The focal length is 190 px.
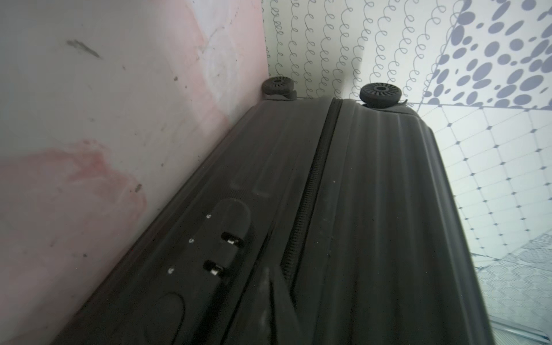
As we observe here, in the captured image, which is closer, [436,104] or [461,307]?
[461,307]

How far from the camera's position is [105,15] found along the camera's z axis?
4.32 inches

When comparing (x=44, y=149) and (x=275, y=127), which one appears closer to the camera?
(x=44, y=149)

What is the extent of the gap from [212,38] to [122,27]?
9.4 cm

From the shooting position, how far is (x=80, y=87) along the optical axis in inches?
4.08

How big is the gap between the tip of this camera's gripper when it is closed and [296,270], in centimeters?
2.1

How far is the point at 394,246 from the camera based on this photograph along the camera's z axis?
0.391 feet

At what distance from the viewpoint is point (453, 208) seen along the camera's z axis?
0.135 metres

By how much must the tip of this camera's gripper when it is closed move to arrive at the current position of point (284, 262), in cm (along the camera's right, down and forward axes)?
(0.7, 0.1, 1.9)

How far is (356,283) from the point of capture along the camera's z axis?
0.352 ft

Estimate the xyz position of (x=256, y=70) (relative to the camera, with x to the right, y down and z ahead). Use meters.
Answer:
(-0.025, -0.143, 0.302)

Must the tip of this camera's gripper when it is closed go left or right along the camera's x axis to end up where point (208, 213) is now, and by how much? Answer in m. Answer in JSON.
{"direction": "left", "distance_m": 0.049}

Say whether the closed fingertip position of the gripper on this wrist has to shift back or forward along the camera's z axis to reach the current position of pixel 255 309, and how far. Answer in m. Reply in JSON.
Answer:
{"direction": "back", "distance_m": 0.027}

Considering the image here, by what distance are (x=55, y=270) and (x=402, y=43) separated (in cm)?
43.2

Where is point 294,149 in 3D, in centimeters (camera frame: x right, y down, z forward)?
(2.0, -1.7, 18.4)

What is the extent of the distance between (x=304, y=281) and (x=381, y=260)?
4.8 centimetres

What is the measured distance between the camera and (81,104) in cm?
10.5

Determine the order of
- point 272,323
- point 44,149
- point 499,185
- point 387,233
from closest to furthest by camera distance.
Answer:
point 272,323 < point 44,149 < point 387,233 < point 499,185

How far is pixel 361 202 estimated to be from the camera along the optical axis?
14.2 centimetres

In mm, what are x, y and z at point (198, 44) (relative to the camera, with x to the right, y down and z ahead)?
(-69, -107, 180)

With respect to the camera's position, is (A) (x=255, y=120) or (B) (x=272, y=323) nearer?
(B) (x=272, y=323)

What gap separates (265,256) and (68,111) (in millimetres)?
129

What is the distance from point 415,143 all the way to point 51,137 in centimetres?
25.4

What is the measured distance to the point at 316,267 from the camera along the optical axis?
0.111m

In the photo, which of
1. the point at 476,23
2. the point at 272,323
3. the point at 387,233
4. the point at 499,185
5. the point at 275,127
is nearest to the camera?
the point at 272,323

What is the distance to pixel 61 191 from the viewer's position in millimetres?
102

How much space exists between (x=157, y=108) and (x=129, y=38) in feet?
0.143
